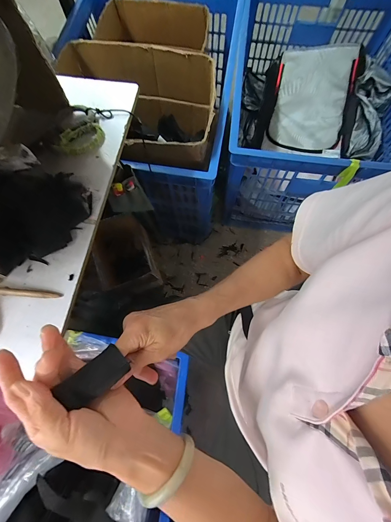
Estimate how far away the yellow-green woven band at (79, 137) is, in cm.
50.2
